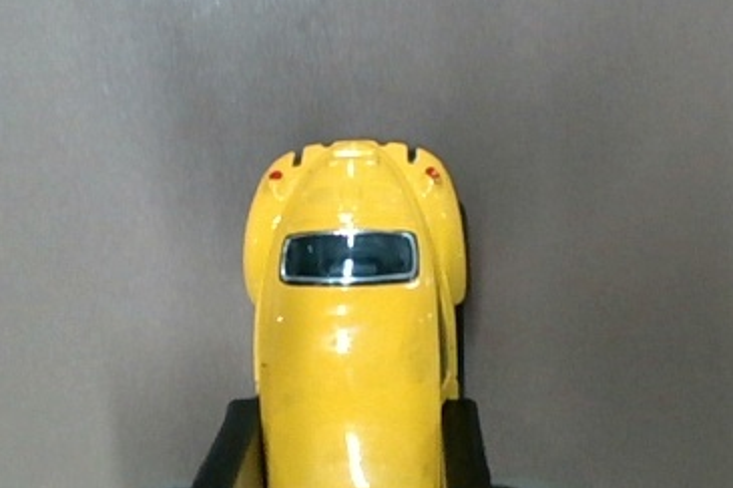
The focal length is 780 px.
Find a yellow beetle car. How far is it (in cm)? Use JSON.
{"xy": [354, 229], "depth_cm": 14.6}
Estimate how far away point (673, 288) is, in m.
0.184
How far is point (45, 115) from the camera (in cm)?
17.3
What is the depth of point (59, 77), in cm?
17.2
